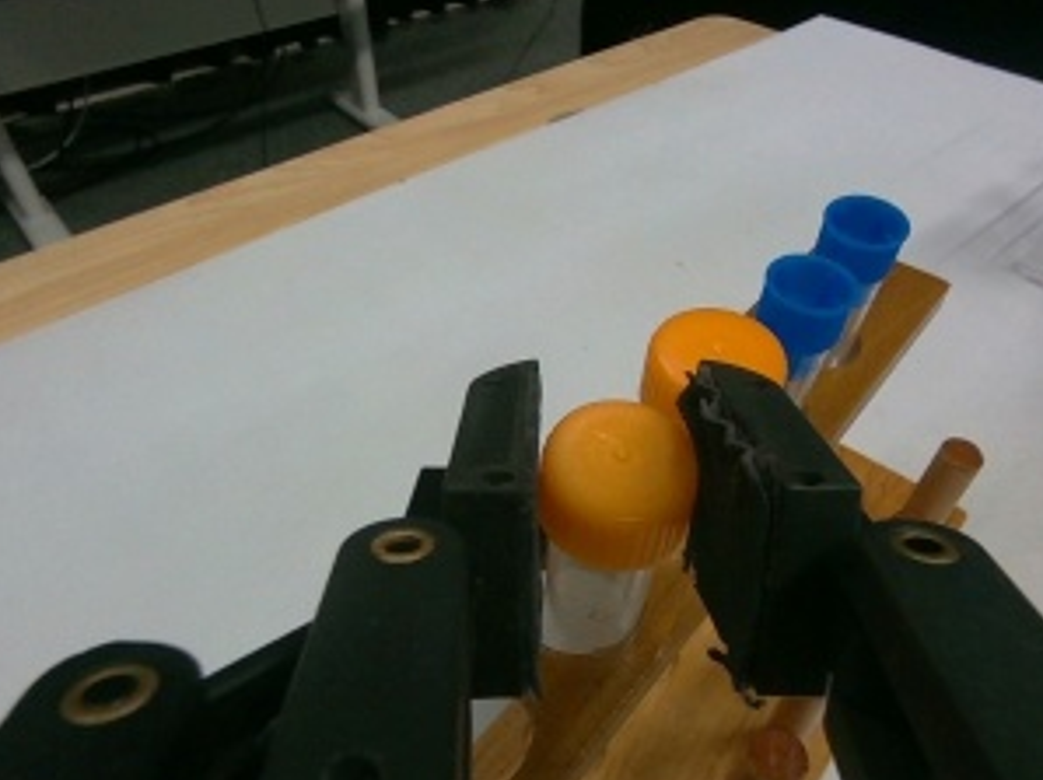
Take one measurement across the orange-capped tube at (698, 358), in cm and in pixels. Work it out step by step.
Physical span ≈ 1.8 cm
Edges: (645, 376), (772, 335)
Span in the image = √((772 − 645)² + (376 − 335)²) = 133 px
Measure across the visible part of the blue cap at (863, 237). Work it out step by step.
Physical span ≈ 1.5 cm
Edges: (822, 217), (894, 253)
Span in the image = √((894 − 822)² + (253 − 217)²) = 80 px
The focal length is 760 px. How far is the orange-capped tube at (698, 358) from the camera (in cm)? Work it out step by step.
Distance from the camera = focal length × physical span ÷ span in the image = 760 × 1.8 ÷ 133 = 10.3 cm
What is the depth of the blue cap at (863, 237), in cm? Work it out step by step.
Distance from the camera = focal length × physical span ÷ span in the image = 760 × 1.5 ÷ 80 = 14.2 cm
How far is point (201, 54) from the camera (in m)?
1.915
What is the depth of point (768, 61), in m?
0.526
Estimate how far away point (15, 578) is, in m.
0.226
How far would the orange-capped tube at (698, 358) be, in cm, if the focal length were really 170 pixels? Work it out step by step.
Distance from the camera = focal length × physical span ÷ span in the image = 170 × 1.8 ÷ 133 = 2.3 cm
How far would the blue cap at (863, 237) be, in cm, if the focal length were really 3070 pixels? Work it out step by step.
Distance from the camera = focal length × physical span ÷ span in the image = 3070 × 1.5 ÷ 80 = 57.6 cm
